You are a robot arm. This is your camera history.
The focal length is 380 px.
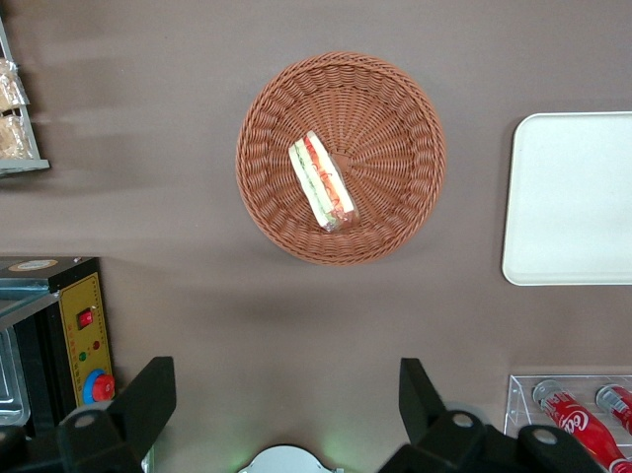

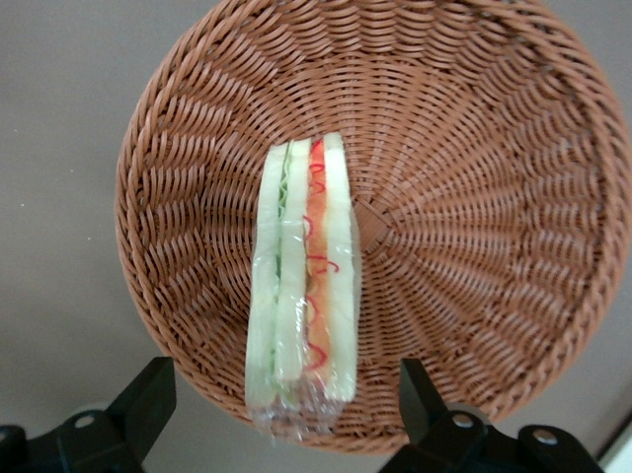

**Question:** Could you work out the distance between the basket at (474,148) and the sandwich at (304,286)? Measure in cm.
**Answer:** 14.7 cm

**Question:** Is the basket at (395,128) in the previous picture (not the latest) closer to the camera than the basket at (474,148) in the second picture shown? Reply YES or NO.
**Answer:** NO

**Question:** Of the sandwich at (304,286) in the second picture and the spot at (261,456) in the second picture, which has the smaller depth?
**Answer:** The sandwich at (304,286) in the second picture

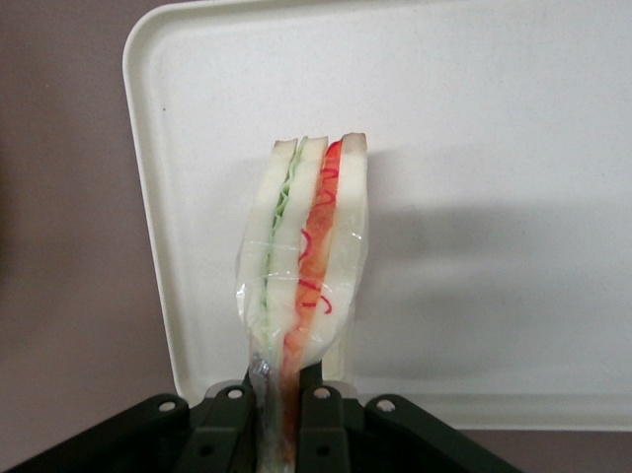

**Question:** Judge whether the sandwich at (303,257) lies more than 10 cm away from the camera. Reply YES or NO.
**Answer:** YES

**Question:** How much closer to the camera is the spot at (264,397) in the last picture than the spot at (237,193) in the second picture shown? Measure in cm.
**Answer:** 13.3 cm

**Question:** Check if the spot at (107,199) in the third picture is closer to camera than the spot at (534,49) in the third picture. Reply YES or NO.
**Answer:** NO

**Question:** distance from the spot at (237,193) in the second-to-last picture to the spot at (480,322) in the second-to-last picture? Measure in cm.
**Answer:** 19.2 cm

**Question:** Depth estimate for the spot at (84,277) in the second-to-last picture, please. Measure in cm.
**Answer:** 29.3 cm

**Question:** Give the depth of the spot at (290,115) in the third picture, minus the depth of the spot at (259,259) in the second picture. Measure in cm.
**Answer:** 3.4 cm

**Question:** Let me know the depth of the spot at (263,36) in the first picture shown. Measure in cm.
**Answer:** 55.3 cm

